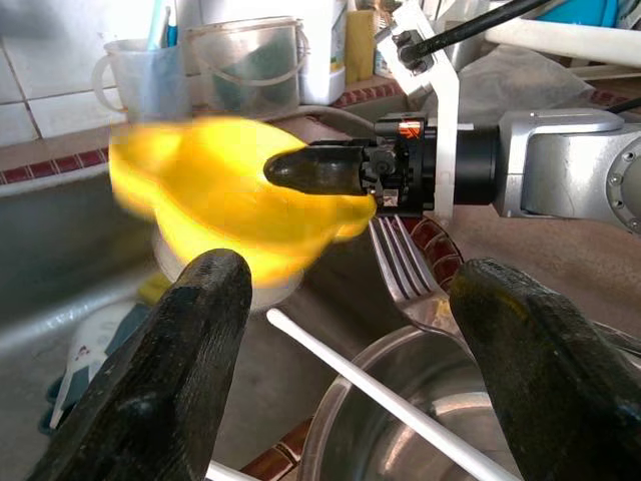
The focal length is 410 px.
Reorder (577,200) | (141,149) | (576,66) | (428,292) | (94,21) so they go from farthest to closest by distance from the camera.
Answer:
1. (576,66)
2. (94,21)
3. (141,149)
4. (577,200)
5. (428,292)

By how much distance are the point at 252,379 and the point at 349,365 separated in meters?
0.23

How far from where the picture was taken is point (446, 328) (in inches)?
6.39

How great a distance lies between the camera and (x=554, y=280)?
0.23 meters

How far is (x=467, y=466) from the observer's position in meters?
0.13

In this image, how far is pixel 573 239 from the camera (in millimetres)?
263

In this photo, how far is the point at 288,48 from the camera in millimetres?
419

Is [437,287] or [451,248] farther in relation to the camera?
[451,248]

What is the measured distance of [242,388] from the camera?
0.35 metres

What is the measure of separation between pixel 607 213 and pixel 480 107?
0.42m

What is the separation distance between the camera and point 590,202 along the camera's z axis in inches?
7.73

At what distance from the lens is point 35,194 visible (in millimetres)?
336

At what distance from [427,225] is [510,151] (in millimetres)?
85

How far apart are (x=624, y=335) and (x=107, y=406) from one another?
0.23 metres

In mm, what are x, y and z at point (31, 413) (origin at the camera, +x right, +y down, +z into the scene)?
(-234, 141, 324)

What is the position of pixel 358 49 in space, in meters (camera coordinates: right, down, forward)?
(0.050, -0.267, 0.571)

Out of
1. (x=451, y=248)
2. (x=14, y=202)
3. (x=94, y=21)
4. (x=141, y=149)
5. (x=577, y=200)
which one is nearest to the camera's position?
(x=577, y=200)

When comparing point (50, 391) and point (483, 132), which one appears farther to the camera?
point (50, 391)

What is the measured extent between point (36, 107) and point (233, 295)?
41.5 cm

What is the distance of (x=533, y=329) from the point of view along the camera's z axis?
0.07m

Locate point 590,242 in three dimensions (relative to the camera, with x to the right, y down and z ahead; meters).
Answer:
(0.174, 0.002, 0.261)

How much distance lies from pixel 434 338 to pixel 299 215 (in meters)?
0.11

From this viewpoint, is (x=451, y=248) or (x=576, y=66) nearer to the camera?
(x=451, y=248)
